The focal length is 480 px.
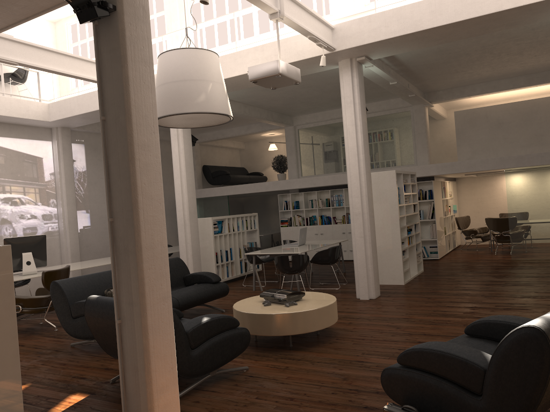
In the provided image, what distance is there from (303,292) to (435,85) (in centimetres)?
907

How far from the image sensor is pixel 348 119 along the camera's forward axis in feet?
32.4

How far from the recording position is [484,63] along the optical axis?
12.2 meters

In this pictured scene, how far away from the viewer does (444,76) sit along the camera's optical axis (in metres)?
13.4

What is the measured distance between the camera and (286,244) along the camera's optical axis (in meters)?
13.2

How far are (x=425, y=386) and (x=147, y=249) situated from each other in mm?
2676

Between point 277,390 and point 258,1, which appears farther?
point 258,1

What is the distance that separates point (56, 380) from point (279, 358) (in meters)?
2.96

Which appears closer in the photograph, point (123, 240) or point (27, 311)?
point (123, 240)

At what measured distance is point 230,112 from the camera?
8.08m

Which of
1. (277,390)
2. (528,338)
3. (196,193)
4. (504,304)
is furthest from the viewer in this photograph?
(196,193)

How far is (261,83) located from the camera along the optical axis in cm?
739

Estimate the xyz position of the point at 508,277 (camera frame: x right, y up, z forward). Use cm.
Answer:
(543, -167, 1107)

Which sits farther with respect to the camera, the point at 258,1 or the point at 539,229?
the point at 539,229

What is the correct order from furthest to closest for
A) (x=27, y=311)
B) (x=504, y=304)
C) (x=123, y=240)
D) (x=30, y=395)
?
(x=27, y=311)
(x=504, y=304)
(x=30, y=395)
(x=123, y=240)

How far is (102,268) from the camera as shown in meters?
16.0

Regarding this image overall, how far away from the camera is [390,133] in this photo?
16.1 metres

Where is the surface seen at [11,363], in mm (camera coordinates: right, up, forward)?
(-2260, -1357, 4086)

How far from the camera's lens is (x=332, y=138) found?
56.2 feet

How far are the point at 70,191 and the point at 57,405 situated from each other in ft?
34.2

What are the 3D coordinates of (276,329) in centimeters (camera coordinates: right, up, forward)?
(3, -173, 668)

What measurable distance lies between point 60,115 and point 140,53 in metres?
10.1

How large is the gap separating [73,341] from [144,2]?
6.10m
